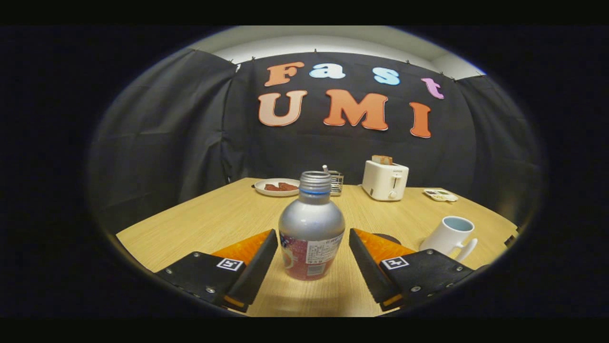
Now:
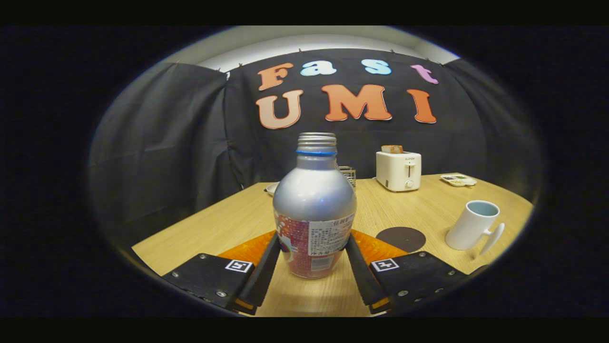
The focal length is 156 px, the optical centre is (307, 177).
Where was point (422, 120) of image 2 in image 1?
[416, 134]
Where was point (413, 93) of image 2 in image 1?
[415, 106]
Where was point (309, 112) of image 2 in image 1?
[309, 113]
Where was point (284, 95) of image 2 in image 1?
[288, 94]
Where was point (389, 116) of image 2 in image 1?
[385, 127]
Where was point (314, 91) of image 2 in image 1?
[318, 94]
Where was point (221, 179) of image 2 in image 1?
[209, 169]
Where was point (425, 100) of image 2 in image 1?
[425, 114]
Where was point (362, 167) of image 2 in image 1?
[350, 173]
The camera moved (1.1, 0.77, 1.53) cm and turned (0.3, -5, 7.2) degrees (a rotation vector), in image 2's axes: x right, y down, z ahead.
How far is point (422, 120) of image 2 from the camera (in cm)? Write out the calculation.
Match in image 1: (416, 134)
Lens distortion: too large to triangulate
Depth by eye ≈ 63.5 cm
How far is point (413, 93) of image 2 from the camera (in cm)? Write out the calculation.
Match in image 1: (415, 106)
Lens distortion: too large to triangulate
Depth by eye ≈ 59.7 cm
